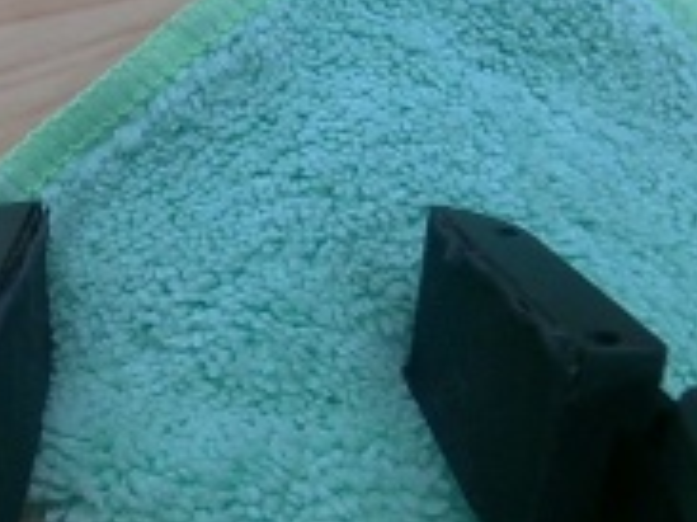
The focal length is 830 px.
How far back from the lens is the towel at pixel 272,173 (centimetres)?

Looks like 11.3 centimetres.

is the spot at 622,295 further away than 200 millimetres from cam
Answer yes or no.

No.

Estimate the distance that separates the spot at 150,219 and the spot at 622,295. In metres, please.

Approximately 0.063 metres.

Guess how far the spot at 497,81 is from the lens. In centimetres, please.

Around 13.4 centimetres.

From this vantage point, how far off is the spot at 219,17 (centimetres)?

That's 12.4 centimetres.

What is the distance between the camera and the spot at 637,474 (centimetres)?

That's 8.1 centimetres.

